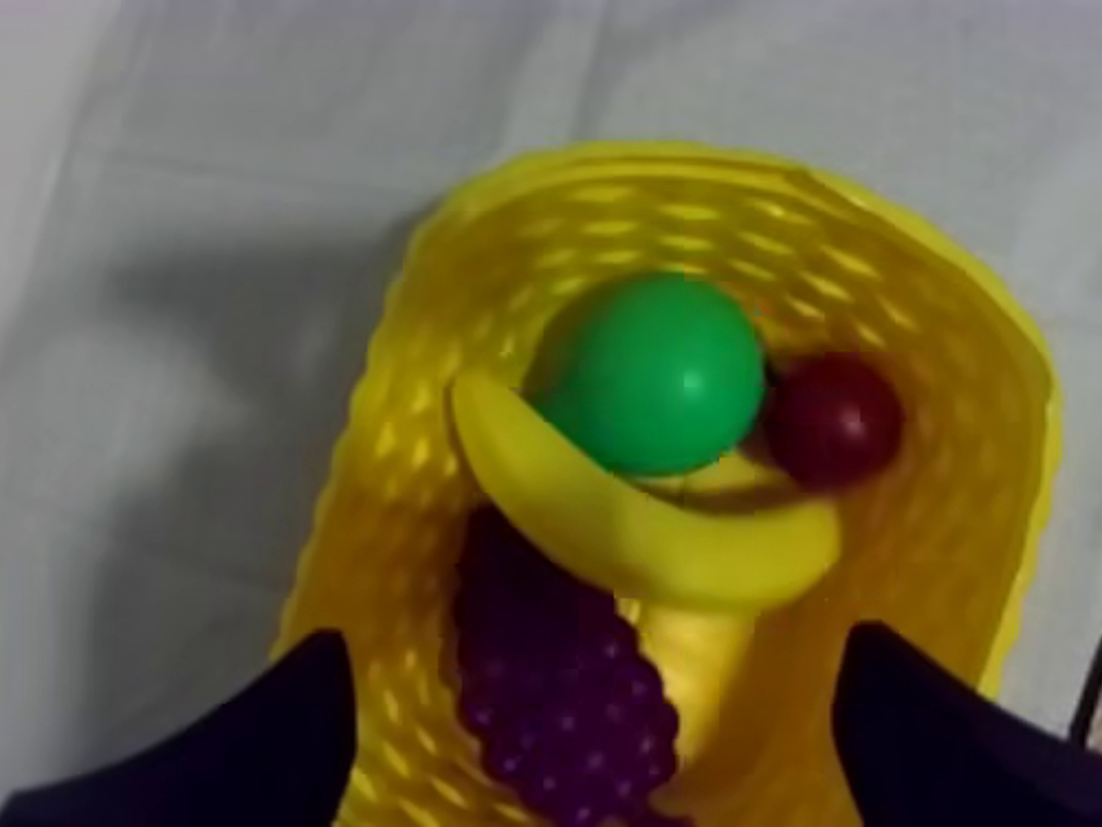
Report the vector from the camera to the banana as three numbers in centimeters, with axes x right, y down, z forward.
(5.4, 4.6, 28.5)
